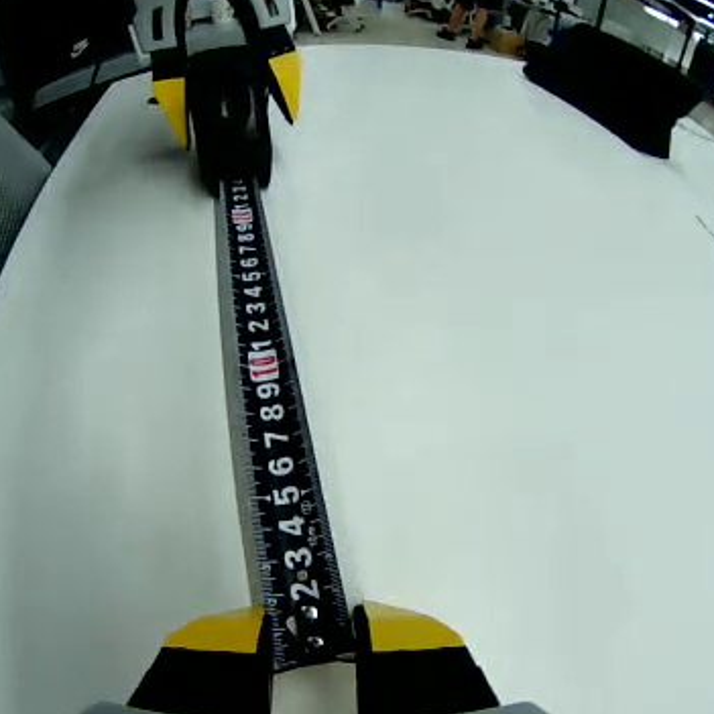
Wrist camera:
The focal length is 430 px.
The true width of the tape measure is three centimetres.
